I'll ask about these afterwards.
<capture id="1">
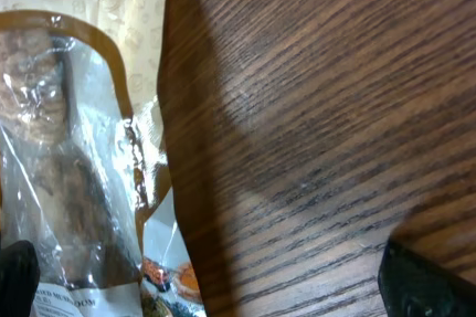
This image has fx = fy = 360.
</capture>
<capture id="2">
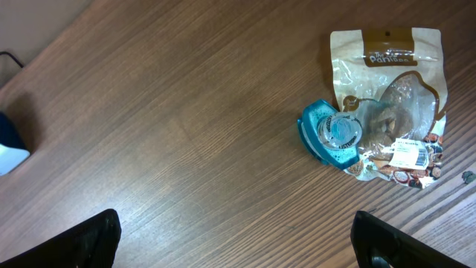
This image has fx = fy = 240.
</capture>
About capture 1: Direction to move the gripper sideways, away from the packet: right.
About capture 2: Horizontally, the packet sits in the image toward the right.
